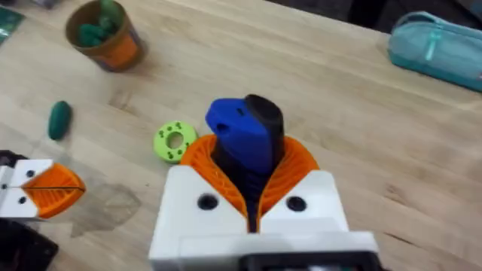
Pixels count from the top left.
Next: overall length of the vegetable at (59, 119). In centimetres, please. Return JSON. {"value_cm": 9}
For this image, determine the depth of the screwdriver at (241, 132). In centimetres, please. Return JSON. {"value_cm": 14}
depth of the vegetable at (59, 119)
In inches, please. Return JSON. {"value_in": 24}
